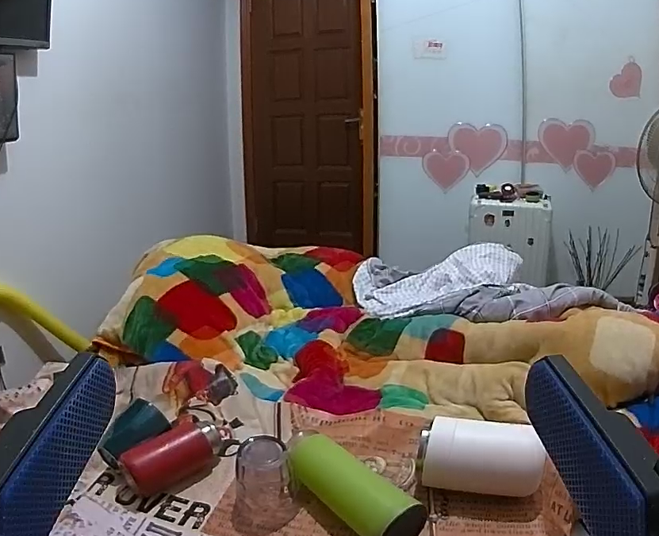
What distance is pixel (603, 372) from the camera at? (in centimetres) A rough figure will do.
74 cm
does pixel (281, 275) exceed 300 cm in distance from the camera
No
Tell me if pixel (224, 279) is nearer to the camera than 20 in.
No
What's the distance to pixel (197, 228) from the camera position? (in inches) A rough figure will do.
110 in
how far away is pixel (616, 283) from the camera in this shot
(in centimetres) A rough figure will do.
214 cm
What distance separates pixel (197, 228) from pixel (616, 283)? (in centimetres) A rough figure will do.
231 cm
